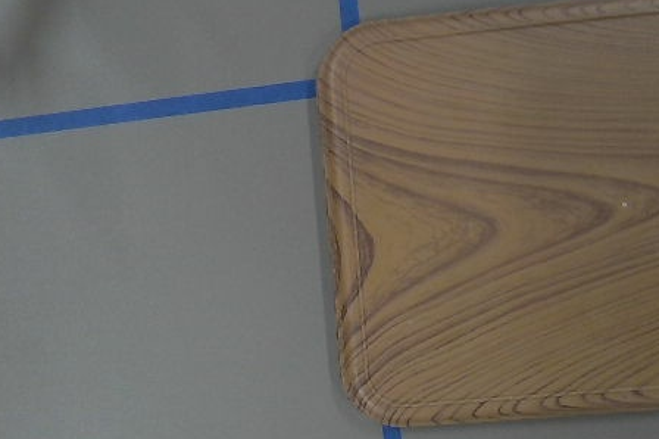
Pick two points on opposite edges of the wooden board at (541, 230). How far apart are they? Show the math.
Real size ≈ 21.5 cm
Opposite edges: (524, 7), (556, 414)
Size in pixels = √((556 − 524)² + (414 − 7)²) = 408 px
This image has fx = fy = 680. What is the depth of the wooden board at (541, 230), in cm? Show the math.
Distance from the camera = focal length × real size ÷ size in pixels = 680 × 21.5 ÷ 408 = 35.8 cm
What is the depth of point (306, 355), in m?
0.385
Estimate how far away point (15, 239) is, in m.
0.397
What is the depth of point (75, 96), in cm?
39.0
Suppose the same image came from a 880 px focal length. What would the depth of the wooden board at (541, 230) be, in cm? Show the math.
Distance from the camera = focal length × real size ÷ size in pixels = 880 × 21.5 ÷ 408 = 46.4 cm
